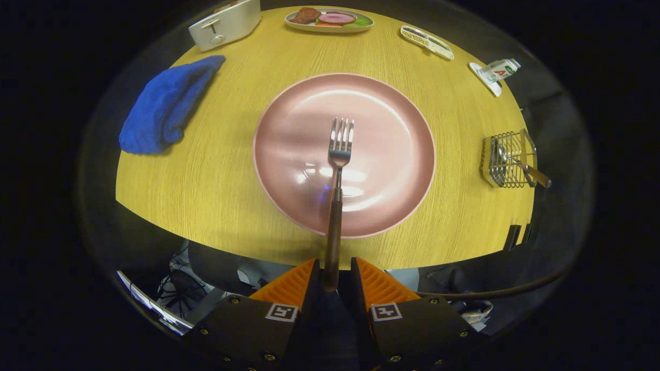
From the viewpoint of this photo, the fork at (338, 175) is 17 centimeters away.
The estimated distance from the plate at (398, 154) to the spot at (363, 119) is 6 centimeters.
The distance from the spot at (370, 246) to the spot at (269, 247) is 11 centimeters.
The depth at the plate at (398, 154) is 19 centimeters.
Taking depth into account, the fork at (338, 175) and the spot at (412, 176) are 9 centimeters apart.
Measured from the camera, the spot at (421, 285) sits behind the spot at (370, 246) by 77 centimeters.
The photo places the spot at (406, 250) at a depth of 19 centimeters.
